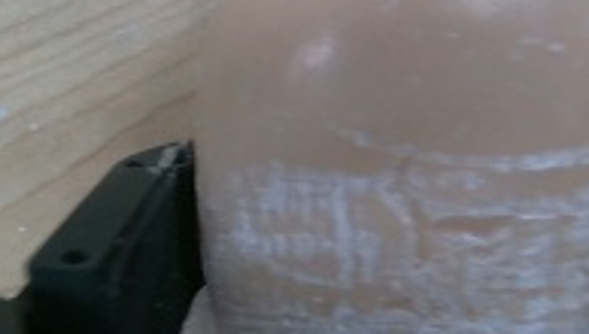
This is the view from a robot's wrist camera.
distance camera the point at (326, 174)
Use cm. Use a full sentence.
Relative to the camera, the point at (326, 174) sits at a depth of 6.7 cm.
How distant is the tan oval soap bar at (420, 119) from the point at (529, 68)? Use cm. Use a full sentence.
The actual distance between the point at (529, 68) and the tan oval soap bar at (420, 119) is close to 1.2 cm.
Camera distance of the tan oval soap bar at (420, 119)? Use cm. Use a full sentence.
The tan oval soap bar at (420, 119) has a depth from the camera of 6.5 cm.
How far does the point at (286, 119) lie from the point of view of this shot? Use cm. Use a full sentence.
The range from the camera to the point at (286, 119) is 6.7 cm.
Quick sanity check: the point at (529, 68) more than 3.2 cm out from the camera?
yes
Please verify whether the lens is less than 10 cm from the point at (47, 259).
yes
